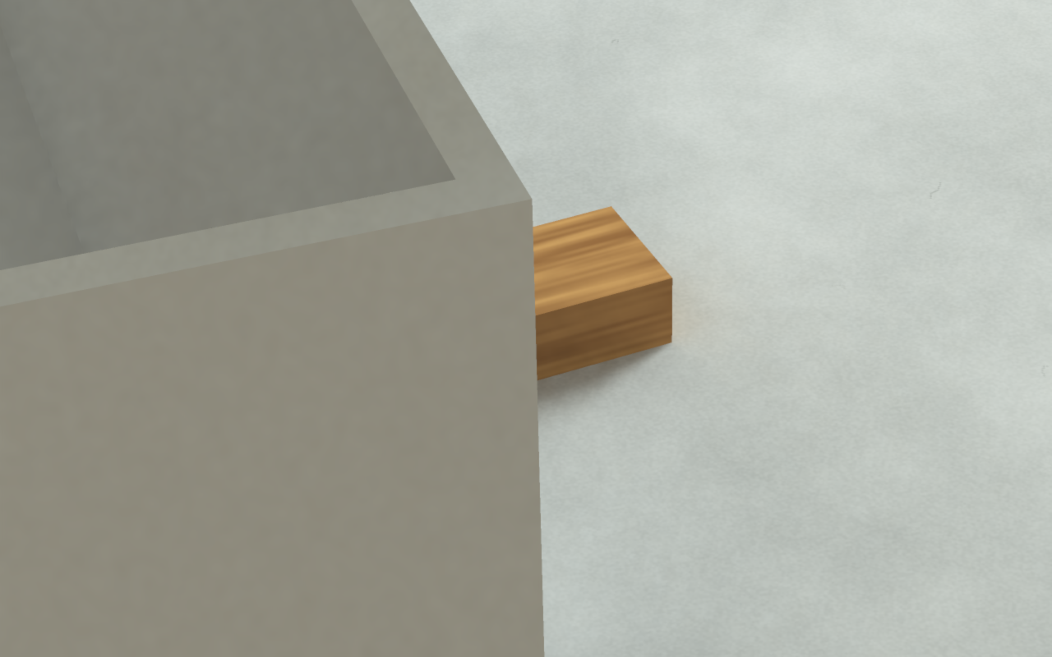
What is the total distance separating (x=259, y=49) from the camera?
0.30m

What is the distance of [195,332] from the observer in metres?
0.22

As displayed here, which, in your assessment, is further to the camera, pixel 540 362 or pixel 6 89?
pixel 6 89

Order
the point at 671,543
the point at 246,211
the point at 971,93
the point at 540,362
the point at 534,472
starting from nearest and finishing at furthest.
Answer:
the point at 534,472 < the point at 246,211 < the point at 671,543 < the point at 540,362 < the point at 971,93

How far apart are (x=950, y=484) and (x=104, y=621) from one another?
9.86 inches

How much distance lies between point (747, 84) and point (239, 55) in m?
0.27

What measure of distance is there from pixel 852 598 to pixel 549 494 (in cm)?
5.4

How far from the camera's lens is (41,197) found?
0.53 m

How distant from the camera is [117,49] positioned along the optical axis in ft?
1.34

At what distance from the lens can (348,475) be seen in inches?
9.09

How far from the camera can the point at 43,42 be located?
1.663 feet

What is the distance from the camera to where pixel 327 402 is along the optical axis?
0.741 feet

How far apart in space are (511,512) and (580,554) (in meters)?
0.21

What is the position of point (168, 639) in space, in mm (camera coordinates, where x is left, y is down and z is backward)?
(30, 26, -234)

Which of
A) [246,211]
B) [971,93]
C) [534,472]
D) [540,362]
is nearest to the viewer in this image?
[534,472]

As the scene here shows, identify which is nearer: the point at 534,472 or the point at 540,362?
the point at 534,472

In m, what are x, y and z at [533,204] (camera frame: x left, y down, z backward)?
(-0.001, -0.023, -0.529)

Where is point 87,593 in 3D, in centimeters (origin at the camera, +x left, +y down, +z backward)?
(3.5, 2.1, -22.9)

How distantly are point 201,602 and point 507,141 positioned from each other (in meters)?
0.32

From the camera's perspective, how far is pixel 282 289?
218mm

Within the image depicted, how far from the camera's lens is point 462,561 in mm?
240

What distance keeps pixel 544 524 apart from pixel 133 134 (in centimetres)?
9.5
